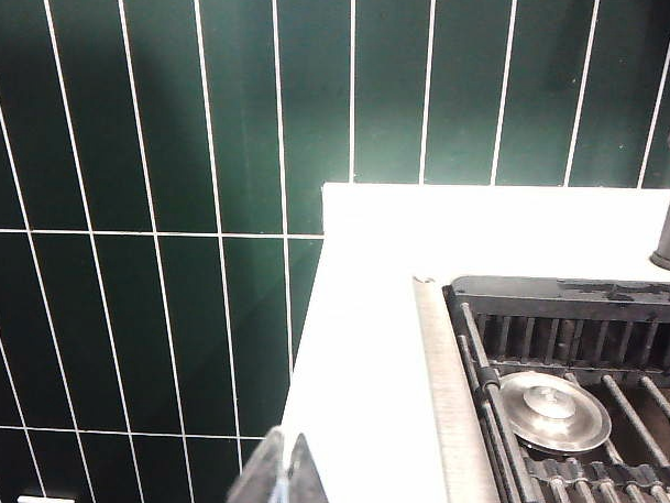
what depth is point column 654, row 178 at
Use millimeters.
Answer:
530 mm.
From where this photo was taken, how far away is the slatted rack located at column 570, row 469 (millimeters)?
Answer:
334 mm.
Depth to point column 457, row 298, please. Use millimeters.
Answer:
417 mm.
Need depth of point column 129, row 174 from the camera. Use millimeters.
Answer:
559 mm.
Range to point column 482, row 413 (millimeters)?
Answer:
313 mm.
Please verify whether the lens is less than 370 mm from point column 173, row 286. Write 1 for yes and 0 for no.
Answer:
0
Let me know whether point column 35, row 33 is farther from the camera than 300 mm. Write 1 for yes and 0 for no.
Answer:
1
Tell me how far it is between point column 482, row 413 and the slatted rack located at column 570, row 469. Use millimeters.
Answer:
81 mm.
